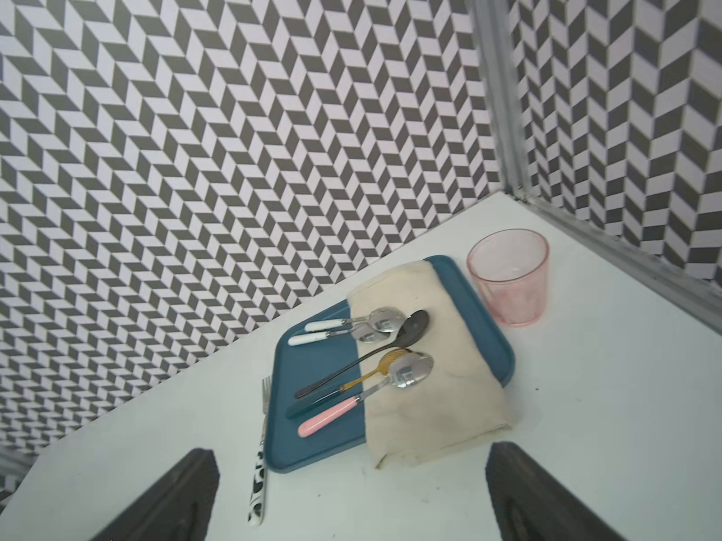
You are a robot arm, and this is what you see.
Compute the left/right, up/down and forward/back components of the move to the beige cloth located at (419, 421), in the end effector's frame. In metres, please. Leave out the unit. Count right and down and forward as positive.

[0.086, 0.160, 0.146]

